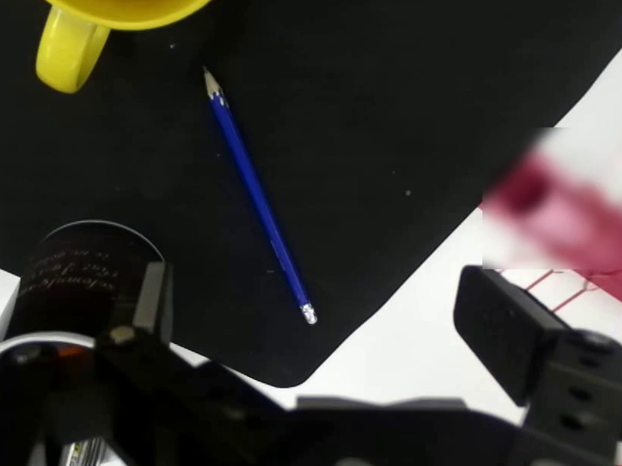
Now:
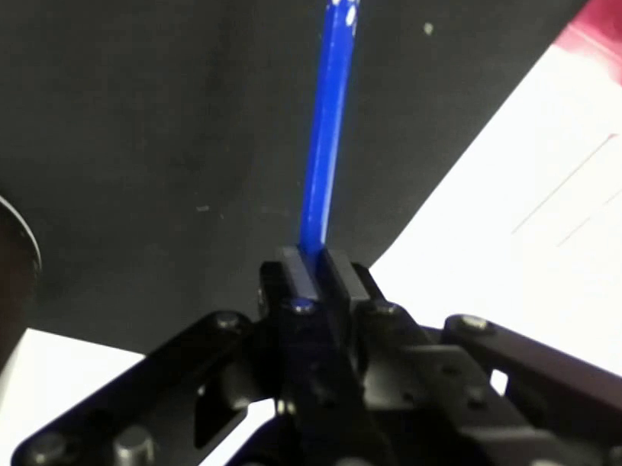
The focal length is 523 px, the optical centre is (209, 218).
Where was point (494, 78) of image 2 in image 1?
[441, 219]
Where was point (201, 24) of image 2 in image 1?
[286, 175]
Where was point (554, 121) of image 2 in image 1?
[477, 246]
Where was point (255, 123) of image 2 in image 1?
[306, 227]
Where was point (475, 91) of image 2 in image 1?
[431, 225]
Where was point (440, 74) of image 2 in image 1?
[411, 214]
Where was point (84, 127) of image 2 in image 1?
[212, 218]
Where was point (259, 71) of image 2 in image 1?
[313, 201]
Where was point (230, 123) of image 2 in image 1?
[292, 225]
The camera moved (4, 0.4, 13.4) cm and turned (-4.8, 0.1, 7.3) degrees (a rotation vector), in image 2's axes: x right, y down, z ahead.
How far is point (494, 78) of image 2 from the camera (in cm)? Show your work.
Match in image 1: (441, 219)
Lens distortion: small
Corrected for the turn = (441, 219) rotated by (4.8, -0.1, -7.3) degrees = (437, 146)
Parallax in y = 146 − 78 = 68 px
Pixels from centre = 146 − 218 = -72 px
Depth = (focal length × move down − pixels from centre × move ahead) / parallax = (523 × 0.4 − (-72) × 13.4) / 68 = (209.2 − (-964.8)) / 68 = 1174 / 68 = 17.3 cm
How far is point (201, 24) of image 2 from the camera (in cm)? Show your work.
Match in image 1: (286, 175)
Lens distortion: small
Corrected for the turn = (286, 175) rotated by (4.8, -0.1, -7.3) degrees = (277, 121)
Parallax in y = 121 − 24 = 97 px
Pixels from centre = 121 − 218 = -97 px
Depth = (focal length × move down − pixels from centre × move ahead) / parallax = (523 × 0.4 − (-97) × 13.4) / 97 = (209.2 − (-1299.8)) / 97 = 1509 / 97 = 15.6 cm
